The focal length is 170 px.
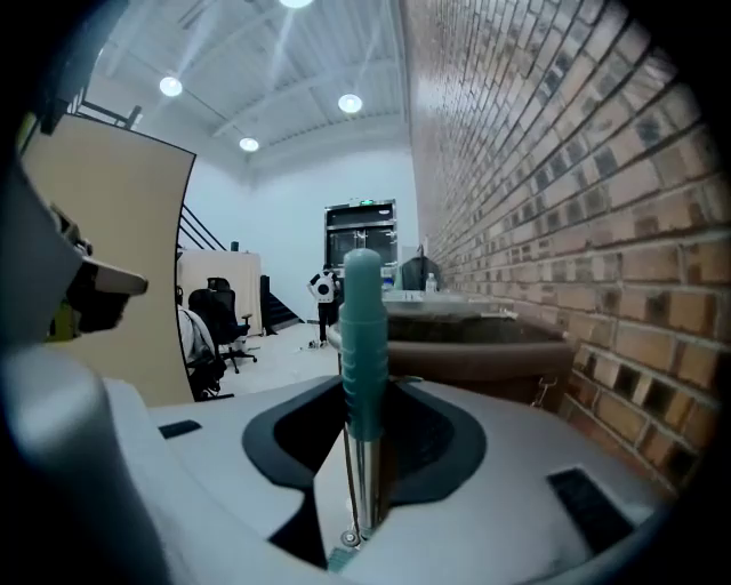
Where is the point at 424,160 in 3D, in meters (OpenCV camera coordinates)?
(0.847, -1.927, 2.172)

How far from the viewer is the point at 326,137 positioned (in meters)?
4.315

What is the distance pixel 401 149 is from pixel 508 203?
505.0 centimetres

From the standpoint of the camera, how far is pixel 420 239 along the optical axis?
3.602m

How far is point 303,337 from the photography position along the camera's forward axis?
3.538m

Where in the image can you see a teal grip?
[363, 344]

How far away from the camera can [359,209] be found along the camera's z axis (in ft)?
14.611

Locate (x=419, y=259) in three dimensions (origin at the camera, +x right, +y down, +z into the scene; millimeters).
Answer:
(511, -286, 1645)

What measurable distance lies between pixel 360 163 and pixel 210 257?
14.343ft

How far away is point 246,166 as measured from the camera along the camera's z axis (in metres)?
4.665

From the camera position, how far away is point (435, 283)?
3.773ft

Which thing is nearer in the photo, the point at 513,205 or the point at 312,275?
the point at 513,205

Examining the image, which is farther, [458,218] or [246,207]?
[246,207]

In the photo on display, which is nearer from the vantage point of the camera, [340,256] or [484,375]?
[484,375]

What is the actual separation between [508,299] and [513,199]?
0.357 m

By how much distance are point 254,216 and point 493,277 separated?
6631mm

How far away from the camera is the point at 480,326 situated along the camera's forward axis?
42.8cm

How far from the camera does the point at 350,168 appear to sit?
4316mm
